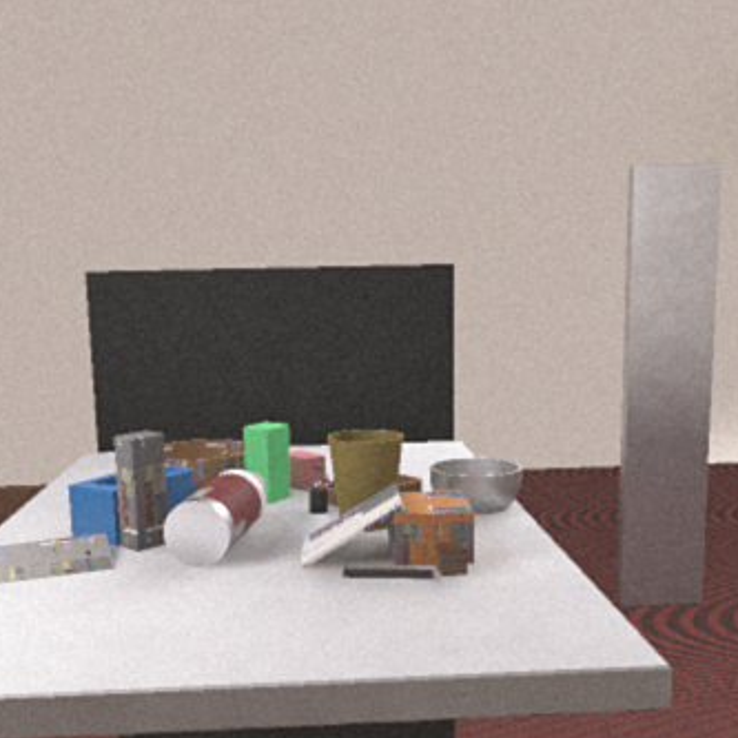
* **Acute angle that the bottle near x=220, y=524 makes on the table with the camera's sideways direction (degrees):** 82
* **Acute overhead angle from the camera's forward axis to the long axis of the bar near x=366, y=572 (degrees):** 84
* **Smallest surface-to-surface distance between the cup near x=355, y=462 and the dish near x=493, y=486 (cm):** 5.2
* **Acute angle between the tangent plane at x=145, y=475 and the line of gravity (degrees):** 0
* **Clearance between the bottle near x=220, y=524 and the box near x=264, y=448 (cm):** 3.7
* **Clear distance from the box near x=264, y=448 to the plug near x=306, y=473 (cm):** 2.7
